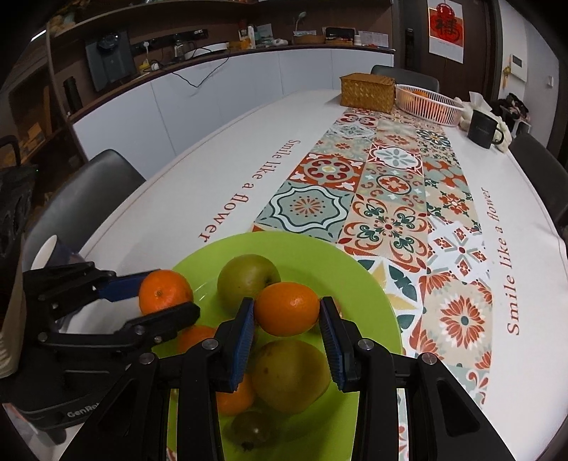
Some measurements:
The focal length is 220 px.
far object the patterned runner located at x=390, y=184 vs the green plate located at x=369, y=283: patterned runner
the wicker box located at x=367, y=90 depth (from camera) (cm): 48
camera range to the yellow-green pear located at x=289, y=376 (cm): 10
nearest to cam (the pink basket located at x=428, y=103|the green apple located at x=246, y=277): green apple
more distant: pixel x=141, y=148 or pixel x=471, y=290: pixel x=141, y=148
range the green plate located at x=369, y=283 to the yellow-green pear located at x=289, y=376 (cm): 10
pixel x=264, y=342-to-pixel x=263, y=119 depth gap (cm): 35
pixel x=377, y=243 depth value (cm): 22
